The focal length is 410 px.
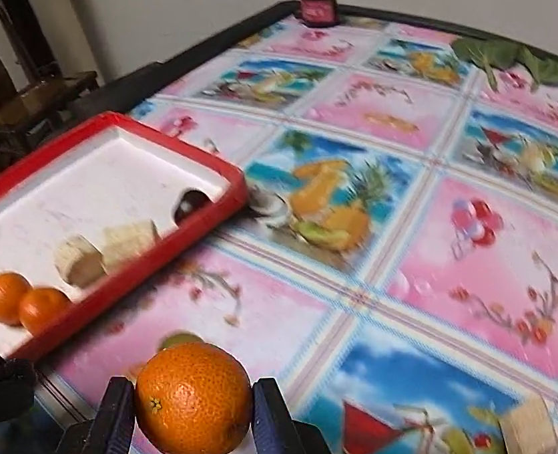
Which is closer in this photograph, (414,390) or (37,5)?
(414,390)

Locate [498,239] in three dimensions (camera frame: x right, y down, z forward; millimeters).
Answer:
(155, 4, 259)

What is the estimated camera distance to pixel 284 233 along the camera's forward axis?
10.97 inches

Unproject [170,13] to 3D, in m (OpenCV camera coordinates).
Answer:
(-0.425, -0.962, 1.610)

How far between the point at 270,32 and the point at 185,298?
0.502m

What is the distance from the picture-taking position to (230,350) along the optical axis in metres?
0.217

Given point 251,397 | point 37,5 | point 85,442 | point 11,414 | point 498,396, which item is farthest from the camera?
point 37,5

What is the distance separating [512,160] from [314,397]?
0.273 meters

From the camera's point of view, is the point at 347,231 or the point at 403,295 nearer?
the point at 403,295

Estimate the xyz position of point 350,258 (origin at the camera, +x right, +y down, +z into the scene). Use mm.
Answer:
(46, 19, 258)

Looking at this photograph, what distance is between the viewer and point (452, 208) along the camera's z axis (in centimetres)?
28.3

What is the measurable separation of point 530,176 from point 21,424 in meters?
0.418

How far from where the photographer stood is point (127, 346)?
0.725 ft

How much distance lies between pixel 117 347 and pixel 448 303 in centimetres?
19.9

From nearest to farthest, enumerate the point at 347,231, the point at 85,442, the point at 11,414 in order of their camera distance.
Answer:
the point at 85,442 < the point at 11,414 < the point at 347,231

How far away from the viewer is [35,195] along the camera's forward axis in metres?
0.340

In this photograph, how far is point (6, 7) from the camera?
1.322 meters

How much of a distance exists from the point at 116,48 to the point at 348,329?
2.125m

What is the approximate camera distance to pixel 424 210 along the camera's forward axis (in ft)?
0.930

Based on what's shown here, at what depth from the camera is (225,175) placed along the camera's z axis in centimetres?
29.8

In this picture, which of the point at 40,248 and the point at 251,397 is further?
the point at 40,248

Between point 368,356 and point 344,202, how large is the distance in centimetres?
12.3

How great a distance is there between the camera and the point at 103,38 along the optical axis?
1874 millimetres
